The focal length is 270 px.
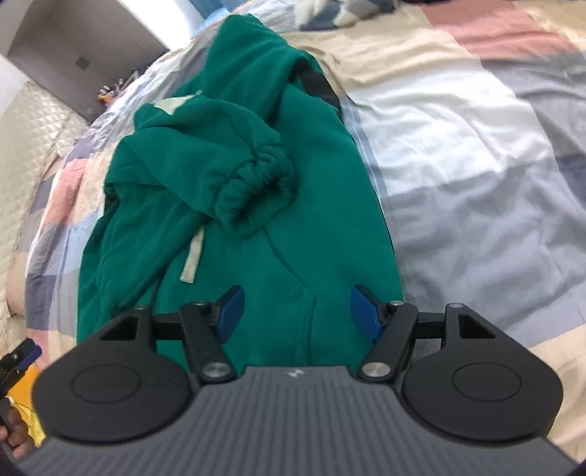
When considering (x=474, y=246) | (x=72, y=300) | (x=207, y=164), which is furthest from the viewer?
(x=72, y=300)

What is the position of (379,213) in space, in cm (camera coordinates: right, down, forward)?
(5.9, -1.0, 19.3)

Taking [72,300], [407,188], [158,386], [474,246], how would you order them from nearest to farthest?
1. [158,386]
2. [474,246]
3. [407,188]
4. [72,300]

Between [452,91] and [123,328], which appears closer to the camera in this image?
[123,328]

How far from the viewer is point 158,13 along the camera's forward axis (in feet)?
3.53

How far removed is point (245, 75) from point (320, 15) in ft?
0.72

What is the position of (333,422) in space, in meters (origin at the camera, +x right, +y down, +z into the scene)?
(0.006, 0.036, 0.041)

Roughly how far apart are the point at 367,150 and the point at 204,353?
232mm

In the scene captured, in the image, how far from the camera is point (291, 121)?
0.26 metres

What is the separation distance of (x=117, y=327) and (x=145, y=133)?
12.96 inches

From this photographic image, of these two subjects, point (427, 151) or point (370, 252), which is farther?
point (427, 151)

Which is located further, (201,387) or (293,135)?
(293,135)

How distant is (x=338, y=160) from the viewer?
0.22 metres

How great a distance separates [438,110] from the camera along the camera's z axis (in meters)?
0.23

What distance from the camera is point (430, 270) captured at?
180 mm

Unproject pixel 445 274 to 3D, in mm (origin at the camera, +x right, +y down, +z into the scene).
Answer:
(105, 35, 174)

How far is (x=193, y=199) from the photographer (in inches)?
10.32

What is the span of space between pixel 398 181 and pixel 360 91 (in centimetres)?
13.3

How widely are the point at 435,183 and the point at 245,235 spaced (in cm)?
17.5

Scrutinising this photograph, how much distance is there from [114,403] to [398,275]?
172mm

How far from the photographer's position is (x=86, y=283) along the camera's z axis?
363mm

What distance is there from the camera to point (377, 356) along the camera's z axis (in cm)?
6.2

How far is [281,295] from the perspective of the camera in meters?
0.21
